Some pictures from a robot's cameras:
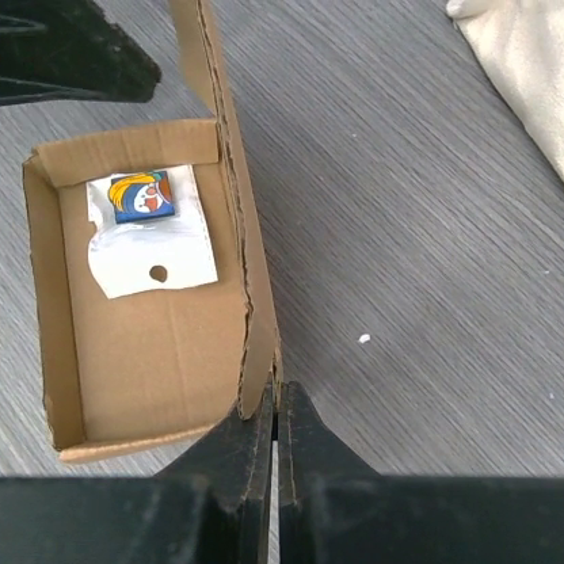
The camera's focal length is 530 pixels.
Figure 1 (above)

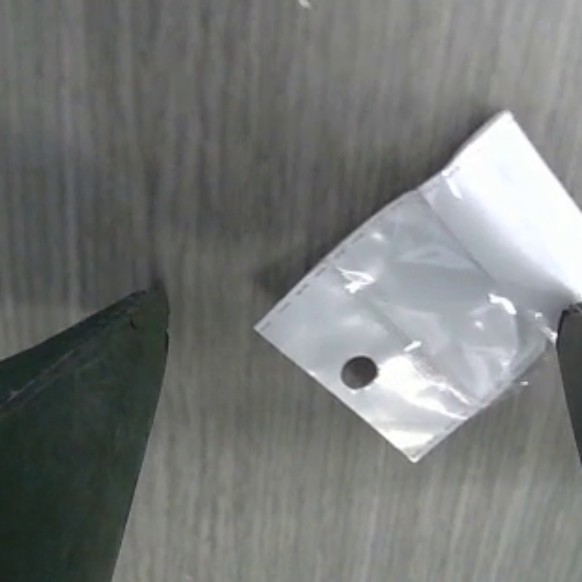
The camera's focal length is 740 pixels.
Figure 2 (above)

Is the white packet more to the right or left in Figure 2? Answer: right
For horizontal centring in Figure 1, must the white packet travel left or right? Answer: right
